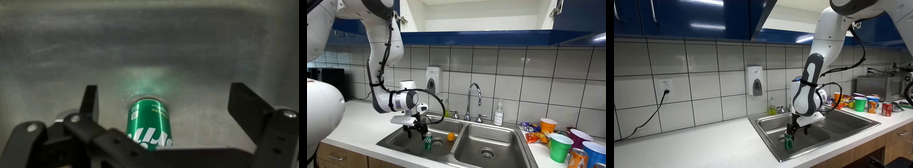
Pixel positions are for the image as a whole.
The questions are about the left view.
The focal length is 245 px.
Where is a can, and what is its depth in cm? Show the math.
Pixel: (150, 125)
Edge pixels: (126, 127), (170, 121)
Span in the image = √((170 − 126)² + (127 − 121)²) = 44 px
Physical span ≈ 5.0 cm
Distance = focal length × physical span / span in the image = 245 × 5.0 / 44 = 27.8 cm
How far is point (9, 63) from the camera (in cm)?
30.5
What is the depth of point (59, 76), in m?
0.31
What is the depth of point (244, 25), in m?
0.26
